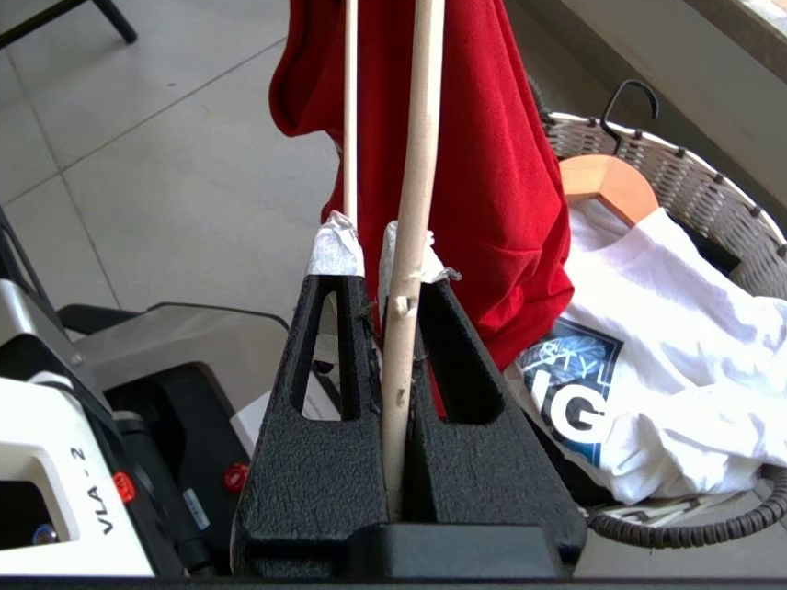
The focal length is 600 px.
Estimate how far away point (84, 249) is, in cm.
102.3
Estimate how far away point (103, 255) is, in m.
1.01
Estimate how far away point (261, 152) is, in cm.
102.6
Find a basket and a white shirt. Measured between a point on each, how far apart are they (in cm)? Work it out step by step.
Basket: pixel (694, 180), depth: about 53.2 cm
White shirt: pixel (722, 343), depth: about 44.6 cm
Offset in the image plane: about 13.7 cm
Depth offset = 53.2 - 44.6 = 8.6 cm
Distance = sqrt(offset in the image plane^2 + depth offset^2) = sqrt(13.7^2 + 8.6^2) = 16.2 cm
